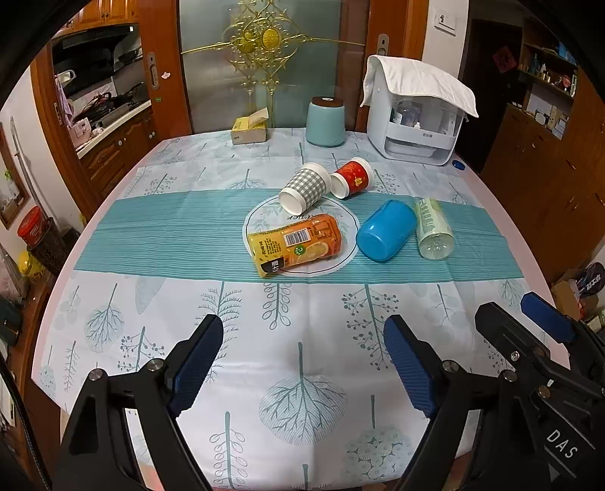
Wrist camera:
**What is the Euclidean distance between the point at 312,354 and the point at 348,90? (Unit: m) Number only.**
0.811

**Check if the point at 348,90 is closer to camera than the point at 456,122. Answer yes or no.**
No

**How far is the point at 274,159 away from the point at 118,145? (Unit: m) Number only.**
1.439

**how far away is the point at 170,213 from the camera in this shot
(Unit: m) Number only.**
0.425

